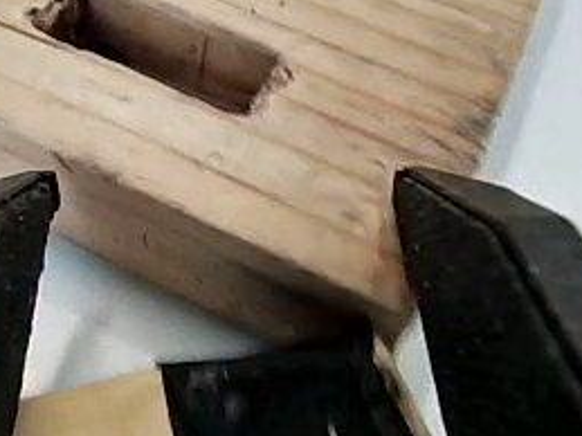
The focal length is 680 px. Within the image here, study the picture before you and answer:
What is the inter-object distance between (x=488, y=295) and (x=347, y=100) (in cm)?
4.3

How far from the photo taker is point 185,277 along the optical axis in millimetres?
109

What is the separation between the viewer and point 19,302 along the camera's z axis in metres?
0.084

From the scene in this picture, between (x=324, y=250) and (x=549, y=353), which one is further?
(x=324, y=250)

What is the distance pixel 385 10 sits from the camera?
4.69 inches

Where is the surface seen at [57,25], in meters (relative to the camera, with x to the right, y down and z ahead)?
(-0.040, -0.033, 0.111)

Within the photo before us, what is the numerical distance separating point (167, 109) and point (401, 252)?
0.039 meters

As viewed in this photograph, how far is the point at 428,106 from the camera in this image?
4.27 inches

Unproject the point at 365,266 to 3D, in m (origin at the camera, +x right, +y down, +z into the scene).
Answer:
(0.010, 0.006, 0.096)

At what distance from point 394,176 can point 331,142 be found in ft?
0.034

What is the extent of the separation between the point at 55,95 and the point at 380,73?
0.170 ft

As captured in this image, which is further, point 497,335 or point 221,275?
point 221,275

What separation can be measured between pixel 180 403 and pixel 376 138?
4.7cm

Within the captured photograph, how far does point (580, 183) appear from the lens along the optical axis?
138 mm

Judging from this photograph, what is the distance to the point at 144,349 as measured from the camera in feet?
0.370

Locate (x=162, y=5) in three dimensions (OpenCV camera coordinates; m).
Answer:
(-0.022, -0.036, 0.112)

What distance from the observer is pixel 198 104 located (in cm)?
10.0

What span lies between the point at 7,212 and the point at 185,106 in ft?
0.104

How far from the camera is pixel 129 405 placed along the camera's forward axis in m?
0.092

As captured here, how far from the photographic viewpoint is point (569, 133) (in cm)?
14.3

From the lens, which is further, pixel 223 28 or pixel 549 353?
pixel 223 28
